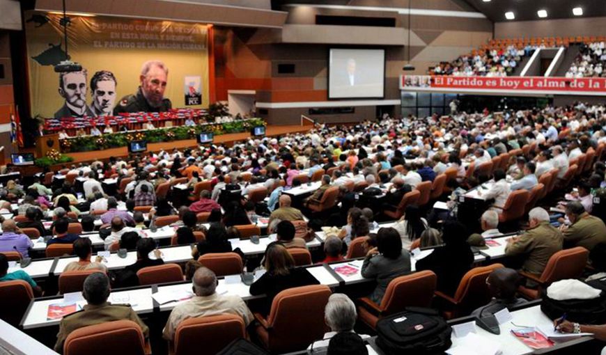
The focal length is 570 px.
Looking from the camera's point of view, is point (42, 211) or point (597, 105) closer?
point (42, 211)

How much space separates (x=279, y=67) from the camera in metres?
28.5

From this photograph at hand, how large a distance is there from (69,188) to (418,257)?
319 inches

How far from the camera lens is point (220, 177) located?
11742 mm

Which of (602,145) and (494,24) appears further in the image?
(494,24)

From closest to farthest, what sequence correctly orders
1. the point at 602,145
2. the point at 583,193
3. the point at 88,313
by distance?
the point at 88,313 < the point at 583,193 < the point at 602,145

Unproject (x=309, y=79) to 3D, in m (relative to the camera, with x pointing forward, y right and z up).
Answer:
(29.47, 0.34, 5.13)

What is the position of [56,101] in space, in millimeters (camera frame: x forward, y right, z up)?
(23266, -10148, 3106)

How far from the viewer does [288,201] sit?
325 inches

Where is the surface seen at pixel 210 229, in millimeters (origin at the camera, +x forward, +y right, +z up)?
(6402, -1044, -587)

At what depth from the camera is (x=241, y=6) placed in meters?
25.1

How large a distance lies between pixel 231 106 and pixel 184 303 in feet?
85.9

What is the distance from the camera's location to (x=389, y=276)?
17.4 ft

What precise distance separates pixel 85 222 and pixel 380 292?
4.94 metres

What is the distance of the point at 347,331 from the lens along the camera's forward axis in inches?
145

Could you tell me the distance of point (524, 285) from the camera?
5.82m

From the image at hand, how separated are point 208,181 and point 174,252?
5.37m

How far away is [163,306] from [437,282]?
8.32 ft

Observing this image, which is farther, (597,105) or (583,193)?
(597,105)

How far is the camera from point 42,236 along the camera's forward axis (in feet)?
26.5

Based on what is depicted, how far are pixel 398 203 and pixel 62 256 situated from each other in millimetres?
5523

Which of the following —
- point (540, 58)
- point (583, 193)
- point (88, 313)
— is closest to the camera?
point (88, 313)

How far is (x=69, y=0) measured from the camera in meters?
19.8
